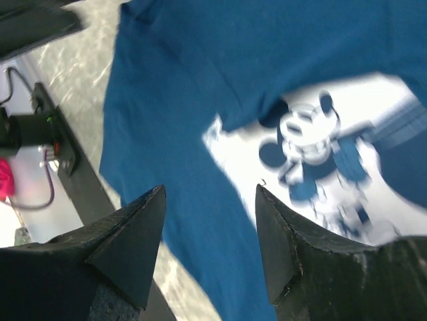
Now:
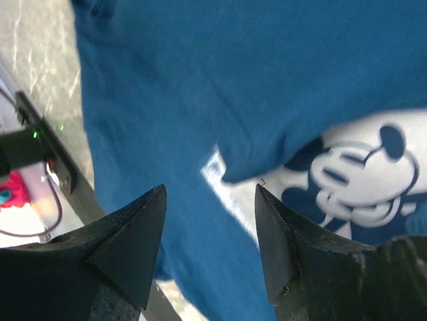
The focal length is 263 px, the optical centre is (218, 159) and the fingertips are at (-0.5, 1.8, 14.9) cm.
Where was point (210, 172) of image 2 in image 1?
[209, 138]
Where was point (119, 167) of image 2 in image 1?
[131, 140]
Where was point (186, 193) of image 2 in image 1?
[186, 158]
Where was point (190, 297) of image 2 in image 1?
[176, 253]
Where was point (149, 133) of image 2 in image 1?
[164, 110]
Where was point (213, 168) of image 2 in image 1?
[212, 134]
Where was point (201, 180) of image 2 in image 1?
[201, 146]
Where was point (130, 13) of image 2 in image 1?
[168, 20]
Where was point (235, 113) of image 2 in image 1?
[233, 90]
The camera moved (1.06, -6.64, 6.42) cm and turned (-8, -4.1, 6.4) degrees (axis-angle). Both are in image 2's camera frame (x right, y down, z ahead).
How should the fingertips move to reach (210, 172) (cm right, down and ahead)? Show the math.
Match in image 1: (209, 138)
Lens distortion: small
Without the rotation = (209, 138) rotated by (8, 4.1, -6.4) degrees = (223, 101)
Parallax in y = 101 - 172 = -71 px
Pixels from centre = 101 - 159 = -58 px
Depth = (focal length · move down - pixels from centre · move ahead) / parallax = (263 · (-6.64) - (-58) · 6.42) / (-71) = (-1746.32 - (-372.36)) / (-71) = -1373.96 / (-71) = 19.4 cm
Right of the camera = (x - centre x) · depth / focal length = (210 - 218) · 19.4 / 263 = -0.6 cm
Down from the camera = (y - centre y) · depth / focal length = (172 - 159) · 19.4 / 263 = 1.0 cm
From the fingertips = (right, down, depth) - fingertips = (-0.6, 1.0, 19.4) - (-0.5, 1.8, 14.9) = (-0.1, -0.8, 4.5) cm
Would the fingertips close on that exact spot? no
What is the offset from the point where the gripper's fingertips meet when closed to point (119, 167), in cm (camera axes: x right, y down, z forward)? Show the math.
Match in image 1: (131, 140)
Lens distortion: small
Without the rotation = (131, 140) rotated by (8, 4.1, -6.4) degrees = (147, 112)
Parallax in y = 112 - 167 = -55 px
Pixels from centre = 112 - 159 = -47 px
Depth = (focal length · move down - pixels from centre · move ahead) / parallax = (263 · (-6.64) - (-47) · 6.42) / (-55) = (-1746.32 - (-301.74)) / (-55) = -1444.58 / (-55) = 26.3 cm
Right of the camera = (x - centre x) · depth / focal length = (119 - 218) · 26.3 / 263 = -9.9 cm
Down from the camera = (y - centre y) · depth / focal length = (167 - 159) · 26.3 / 263 = 0.8 cm
From the fingertips = (right, down, depth) - fingertips = (-9.9, 0.8, 26.3) - (-0.5, 1.8, 14.9) = (-9.4, -1.0, 11.4) cm
Would the fingertips close on that exact spot? no
